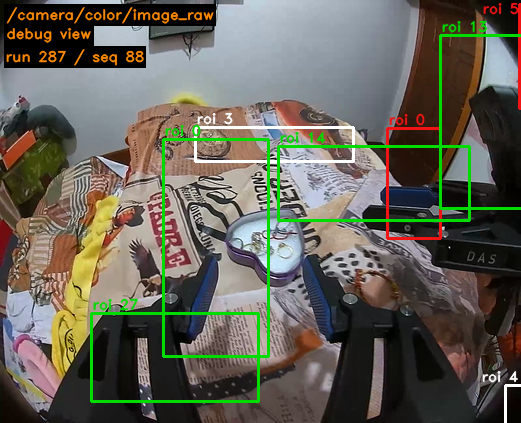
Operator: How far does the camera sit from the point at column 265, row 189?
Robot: 338 millimetres
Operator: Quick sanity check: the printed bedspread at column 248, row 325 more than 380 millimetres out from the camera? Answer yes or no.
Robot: No
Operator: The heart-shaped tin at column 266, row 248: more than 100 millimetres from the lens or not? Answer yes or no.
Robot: Yes
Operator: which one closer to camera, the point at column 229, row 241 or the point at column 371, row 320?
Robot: The point at column 371, row 320
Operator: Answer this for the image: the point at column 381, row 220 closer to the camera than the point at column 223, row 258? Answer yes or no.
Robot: Yes
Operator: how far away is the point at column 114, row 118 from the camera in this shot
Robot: 995 millimetres
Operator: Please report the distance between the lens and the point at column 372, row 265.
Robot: 216 millimetres
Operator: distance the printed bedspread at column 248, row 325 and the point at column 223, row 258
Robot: 98 millimetres
